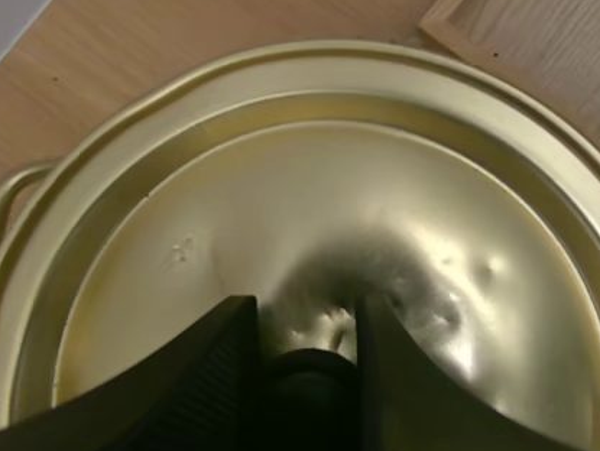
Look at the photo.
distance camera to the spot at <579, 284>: 13.0 cm.
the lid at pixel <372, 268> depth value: 14.0 cm.
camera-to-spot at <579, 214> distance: 12.4 cm.
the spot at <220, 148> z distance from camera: 14.6 cm.
